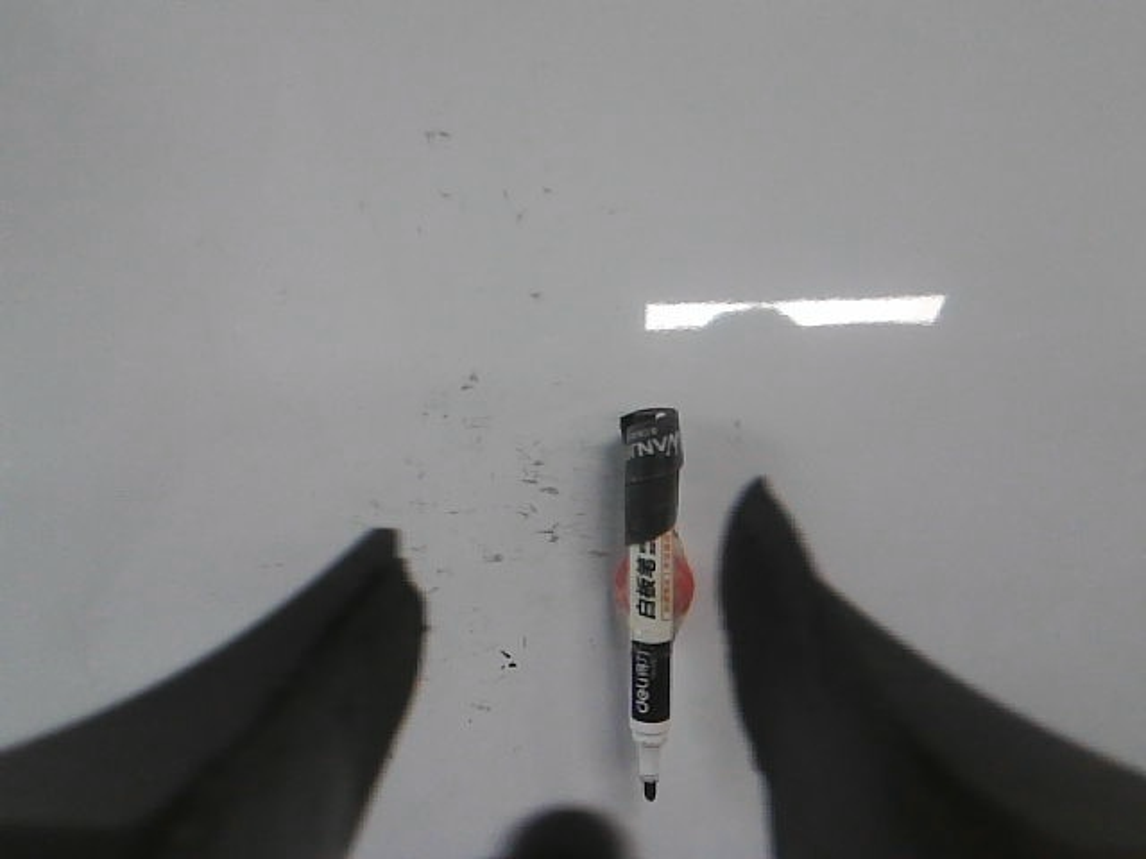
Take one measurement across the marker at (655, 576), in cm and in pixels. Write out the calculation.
True size ≈ 12.1 cm
Opposite edges: (650, 408), (661, 746)
Apparent size = √((661 − 650)² + (746 − 408)²) = 338 px
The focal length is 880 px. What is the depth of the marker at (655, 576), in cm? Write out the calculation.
Distance from the camera = focal length × true size / apparent size = 880 × 12.1 / 338 = 31.5 cm
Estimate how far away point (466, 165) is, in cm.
32.3
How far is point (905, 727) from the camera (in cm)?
7.1
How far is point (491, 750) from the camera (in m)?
0.338
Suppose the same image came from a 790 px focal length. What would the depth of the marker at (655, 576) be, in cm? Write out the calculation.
Distance from the camera = focal length × true size / apparent size = 790 × 12.1 / 338 = 28.3 cm
